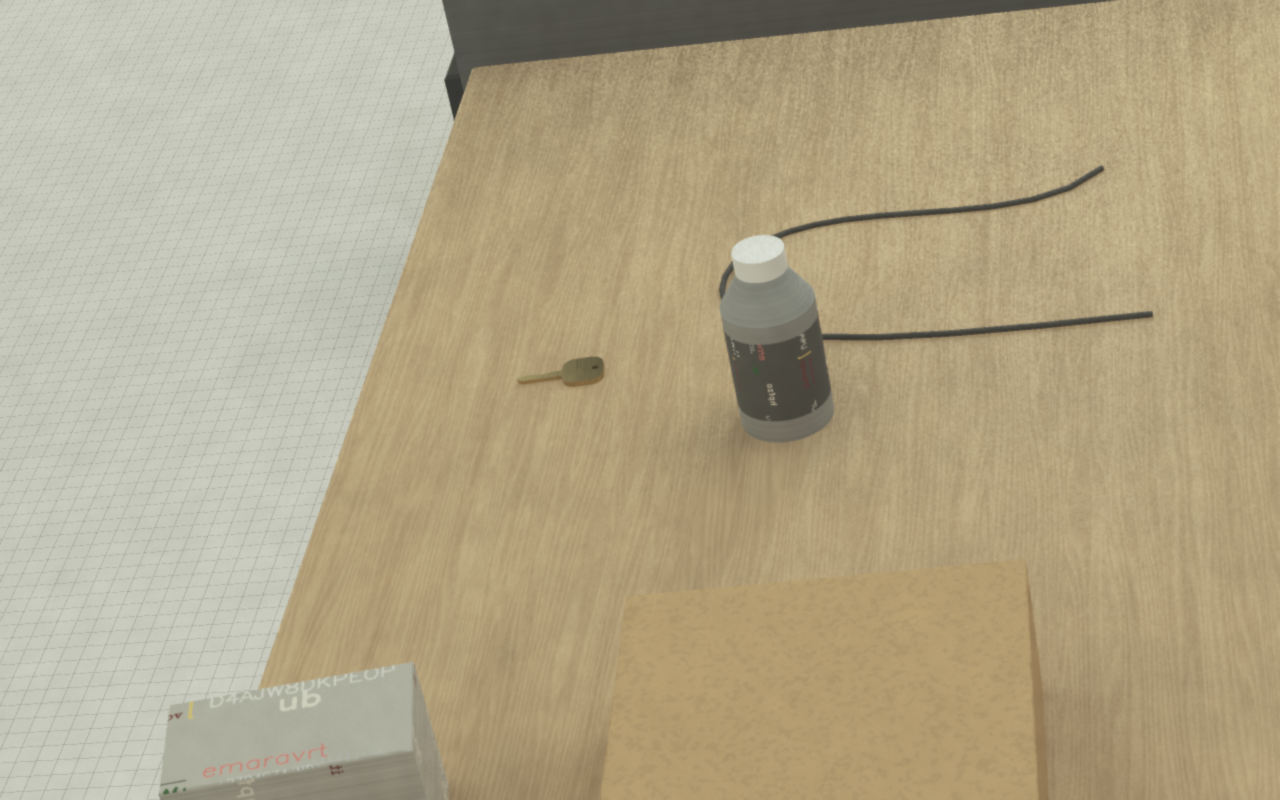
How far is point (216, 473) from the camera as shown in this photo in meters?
3.201

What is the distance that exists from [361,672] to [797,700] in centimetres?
22.5

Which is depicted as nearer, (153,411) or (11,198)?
(153,411)

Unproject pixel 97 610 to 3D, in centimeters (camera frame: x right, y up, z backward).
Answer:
(-56.2, -21.8, -302.7)

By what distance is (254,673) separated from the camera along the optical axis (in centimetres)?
289.1

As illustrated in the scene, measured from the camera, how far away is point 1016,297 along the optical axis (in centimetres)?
177.0

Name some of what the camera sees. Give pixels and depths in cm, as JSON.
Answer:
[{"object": "bottle", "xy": [775, 345], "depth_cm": 165.0}]

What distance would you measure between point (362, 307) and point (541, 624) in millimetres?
1888

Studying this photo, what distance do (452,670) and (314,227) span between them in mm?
2108

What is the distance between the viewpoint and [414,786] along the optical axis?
4.594 feet

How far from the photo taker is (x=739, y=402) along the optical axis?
1693mm

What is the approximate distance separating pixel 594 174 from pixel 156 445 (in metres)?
1.393

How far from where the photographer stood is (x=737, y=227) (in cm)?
189.8

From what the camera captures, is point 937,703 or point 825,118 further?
point 825,118

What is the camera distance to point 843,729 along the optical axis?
134.5cm

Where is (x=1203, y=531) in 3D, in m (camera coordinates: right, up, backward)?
(0.299, -0.070, -1.550)

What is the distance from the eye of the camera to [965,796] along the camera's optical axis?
4.242 ft

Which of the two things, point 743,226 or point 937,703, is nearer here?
point 937,703
